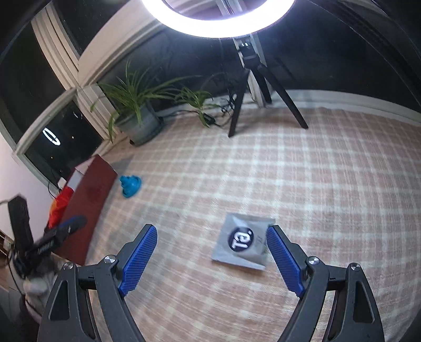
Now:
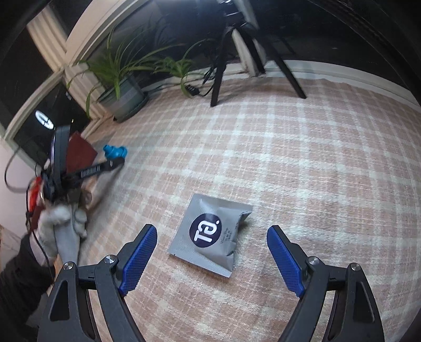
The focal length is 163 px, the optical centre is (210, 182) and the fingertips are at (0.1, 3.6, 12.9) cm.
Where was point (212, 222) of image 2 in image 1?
[245, 233]
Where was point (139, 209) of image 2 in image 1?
[177, 227]
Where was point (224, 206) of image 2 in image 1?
[253, 220]
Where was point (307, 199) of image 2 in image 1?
[312, 211]
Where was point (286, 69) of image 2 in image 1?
[289, 101]
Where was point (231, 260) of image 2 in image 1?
[264, 257]
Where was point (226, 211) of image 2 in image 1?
[256, 223]
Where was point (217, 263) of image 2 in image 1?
[253, 261]
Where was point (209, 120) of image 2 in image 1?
[230, 150]
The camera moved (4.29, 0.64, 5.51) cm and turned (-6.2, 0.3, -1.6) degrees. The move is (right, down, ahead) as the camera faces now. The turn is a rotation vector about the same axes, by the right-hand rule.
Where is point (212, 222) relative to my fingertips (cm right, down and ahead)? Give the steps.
Match in image 1: (245, 233)
Lens distortion: too large to triangulate
Depth by eye ~ 15.9 cm
Right of the camera = (x - centre x) * depth / focal length = (212 - 210) * 15.9 / 163 = 0.2 cm
Down from the camera = (y - centre y) * depth / focal length = (222 - 182) * 15.9 / 163 = 3.9 cm
Offset = (right, down, depth) - fingertips = (0.2, 3.9, 15.9) - (0.1, 3.6, 12.9) = (0.1, 0.3, 3.0) cm
Between the fingers? no
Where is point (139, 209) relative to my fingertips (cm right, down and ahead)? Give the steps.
Match in image 1: (177, 227)
Lens distortion: too large to triangulate
Depth by eye ~ 21.3 cm
Right of the camera ~ -10.2 cm
Down from the camera ~ 3.9 cm
Offset = (right, down, depth) - fingertips = (-10.2, 3.9, 21.3) - (0.1, 3.6, 12.9) = (-10.3, 0.3, 8.4) cm
Between the fingers? no
